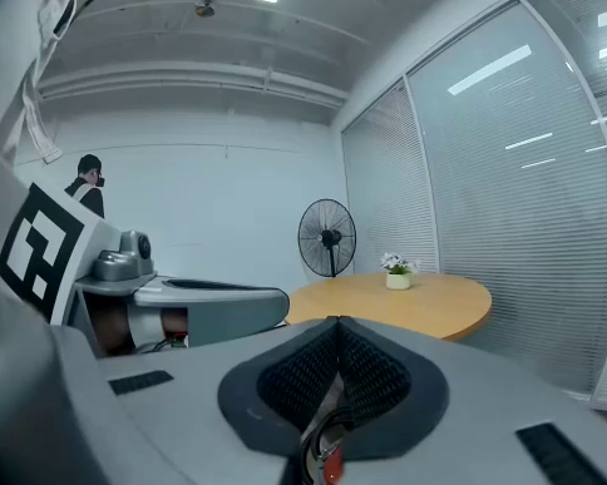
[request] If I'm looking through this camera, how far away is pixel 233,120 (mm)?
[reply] 1980 mm.
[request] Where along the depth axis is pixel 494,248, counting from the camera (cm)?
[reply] 74.7 cm.
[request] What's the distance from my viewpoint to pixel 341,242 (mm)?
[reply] 1983 mm.
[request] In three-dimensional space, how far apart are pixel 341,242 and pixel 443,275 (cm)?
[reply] 111.5 cm.
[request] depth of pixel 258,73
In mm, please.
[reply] 1556 mm.
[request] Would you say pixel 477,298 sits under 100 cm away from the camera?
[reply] Yes.
